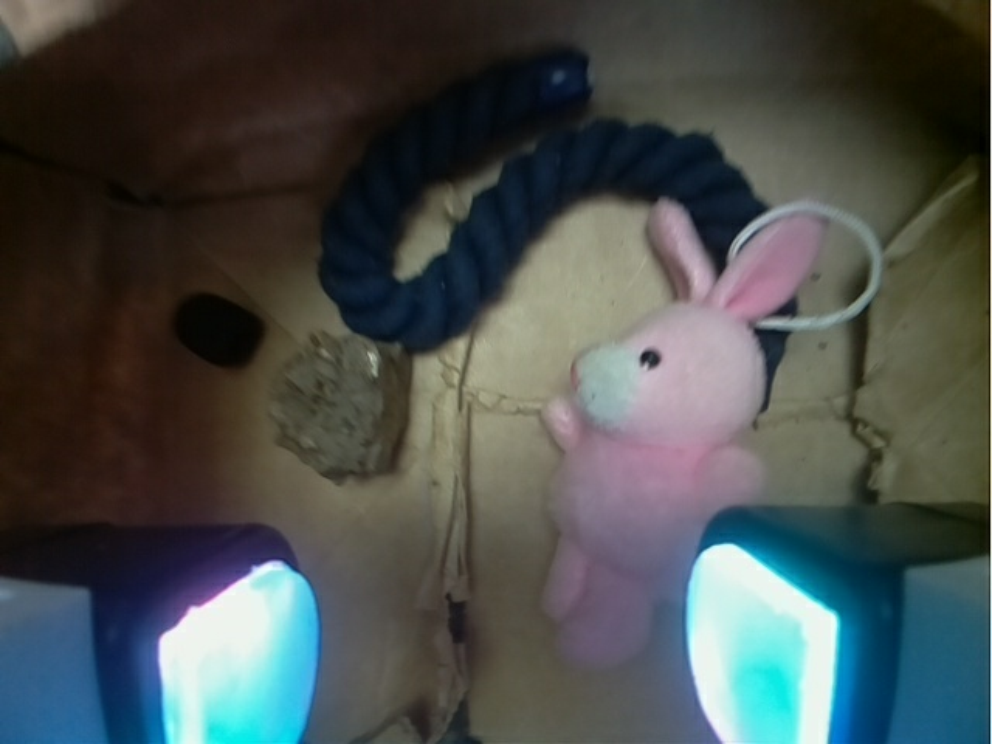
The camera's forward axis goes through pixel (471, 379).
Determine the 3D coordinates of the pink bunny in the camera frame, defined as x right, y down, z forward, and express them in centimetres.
3.8, 1.4, 10.3
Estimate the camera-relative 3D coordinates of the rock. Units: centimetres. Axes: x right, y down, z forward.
-3.0, 0.6, 11.4
